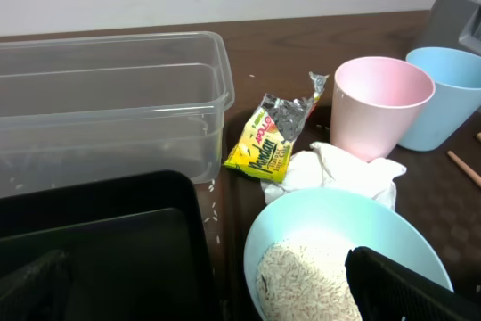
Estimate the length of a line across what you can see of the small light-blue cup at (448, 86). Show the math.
Real size ≈ 9.1 cm
Endpoints: (444, 141), (451, 49)
Size in pixels = sqrt((451 - 444)^2 + (141 - 49)^2) = 92 px
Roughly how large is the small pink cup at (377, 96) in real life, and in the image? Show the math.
Real size ≈ 9.3 cm
Endpoints: (350, 152), (396, 59)
Size in pixels = sqrt((396 - 350)^2 + (152 - 59)^2) = 104 px
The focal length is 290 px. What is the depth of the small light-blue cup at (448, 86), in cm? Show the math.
Depth = focal length * real size / size in pixels = 290 * 9.1 / 92 = 28.7 cm
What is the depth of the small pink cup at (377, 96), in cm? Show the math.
Depth = focal length * real size / size in pixels = 290 * 9.3 / 104 = 25.9 cm
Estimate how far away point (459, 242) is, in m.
0.231
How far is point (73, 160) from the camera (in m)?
0.240
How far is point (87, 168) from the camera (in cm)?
24.8
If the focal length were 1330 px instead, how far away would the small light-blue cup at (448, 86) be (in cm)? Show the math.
Depth = focal length * real size / size in pixels = 1330 * 9.1 / 92 = 131.6 cm
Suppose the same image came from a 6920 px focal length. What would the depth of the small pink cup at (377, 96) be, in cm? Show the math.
Depth = focal length * real size / size in pixels = 6920 * 9.3 / 104 = 618.8 cm
